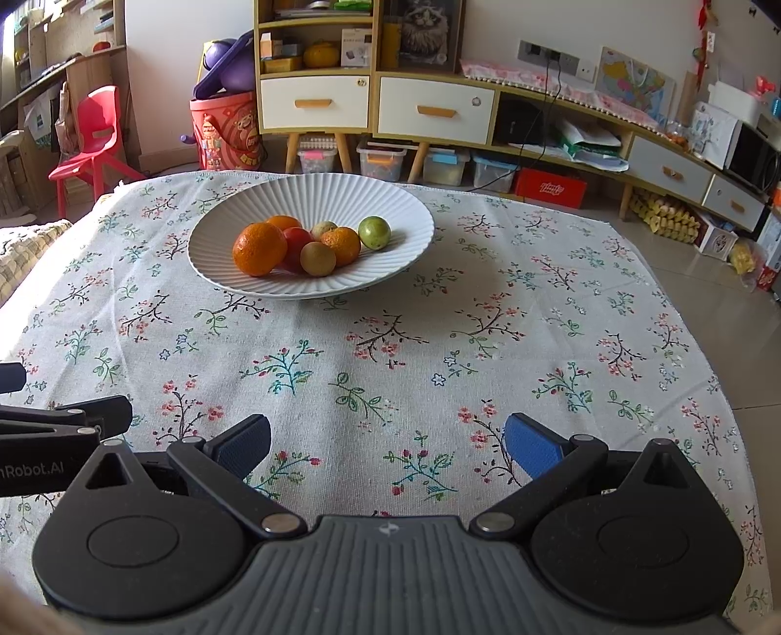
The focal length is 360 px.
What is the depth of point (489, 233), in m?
0.385
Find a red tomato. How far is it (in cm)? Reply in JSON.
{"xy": [297, 237], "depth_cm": 27.5}
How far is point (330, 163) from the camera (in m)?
1.177
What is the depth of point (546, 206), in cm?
118.8
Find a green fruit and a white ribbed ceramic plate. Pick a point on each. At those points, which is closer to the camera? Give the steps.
Green fruit: at (372, 230), depth ≈ 28.3 cm
White ribbed ceramic plate: at (342, 199), depth ≈ 35.3 cm
Compare the depths: 28.3 < 35.3
Closer to the camera: green fruit
